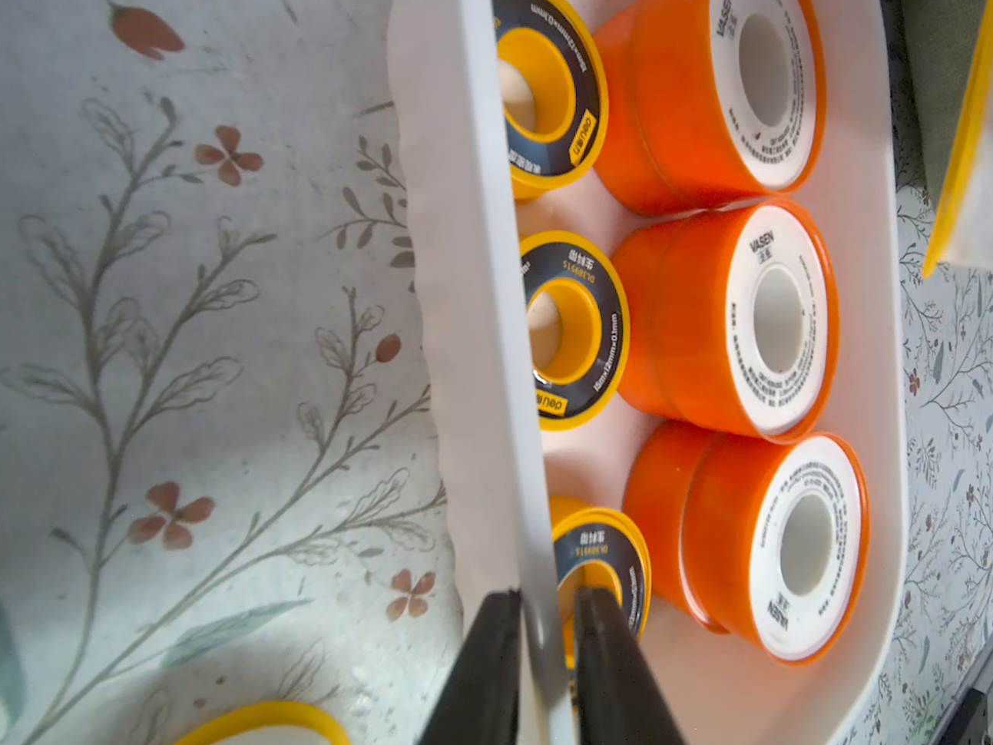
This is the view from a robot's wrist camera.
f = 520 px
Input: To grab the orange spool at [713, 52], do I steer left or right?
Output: right
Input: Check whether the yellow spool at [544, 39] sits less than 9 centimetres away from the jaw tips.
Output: no
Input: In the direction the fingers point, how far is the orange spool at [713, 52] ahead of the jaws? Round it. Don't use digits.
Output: nine centimetres
